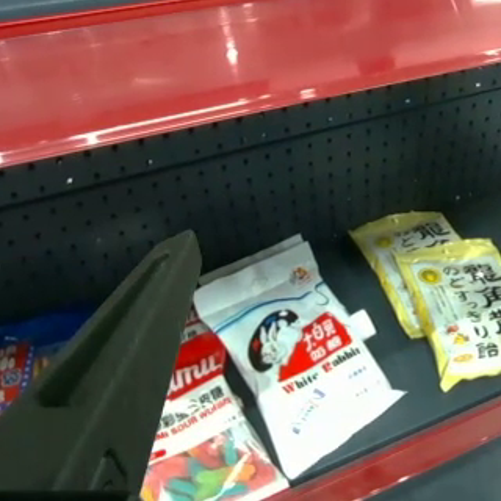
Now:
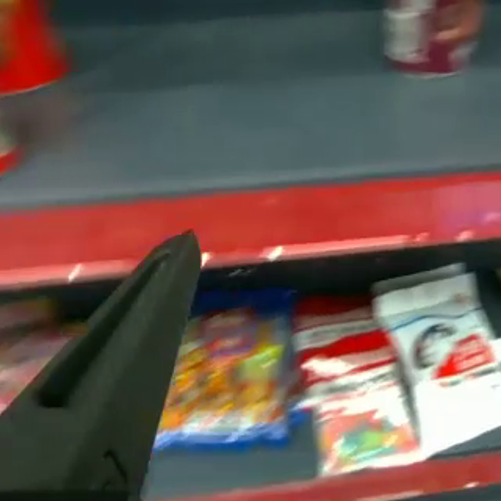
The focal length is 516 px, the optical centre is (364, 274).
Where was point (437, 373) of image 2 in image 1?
[286, 371]
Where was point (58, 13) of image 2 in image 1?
out of view
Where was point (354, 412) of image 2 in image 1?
[178, 451]
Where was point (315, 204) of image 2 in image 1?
out of view
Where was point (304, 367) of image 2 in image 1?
hidden
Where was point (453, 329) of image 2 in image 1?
[297, 313]
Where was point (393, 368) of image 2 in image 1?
[223, 381]
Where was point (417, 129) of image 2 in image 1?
out of view
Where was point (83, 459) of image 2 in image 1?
on the gripper
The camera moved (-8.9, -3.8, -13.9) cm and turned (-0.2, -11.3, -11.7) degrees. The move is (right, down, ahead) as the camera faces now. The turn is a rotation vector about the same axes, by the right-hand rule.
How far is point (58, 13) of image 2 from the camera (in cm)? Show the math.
Match in image 1: out of view, so can't triangulate
Depth by eye ≈ 47.9 cm
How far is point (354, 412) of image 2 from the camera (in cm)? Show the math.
Match in image 1: (178, 451)
Lens distortion: small
Corrected for the turn = (178, 451) rotated by (0.2, 11.3, 11.7) degrees = (257, 410)
Shift in x = 257 - 354 = -97 px
Pixels from centre = 257 - 364 = -107 px
Depth = (focal length * move right - pixels from centre * move ahead) / shift = (516 * (-8.9) - (-107) * (-13.9)) / (-97) = (-4592.4 - 1487.3) / (-97) = -6079.7 / (-97) = 62.7 cm
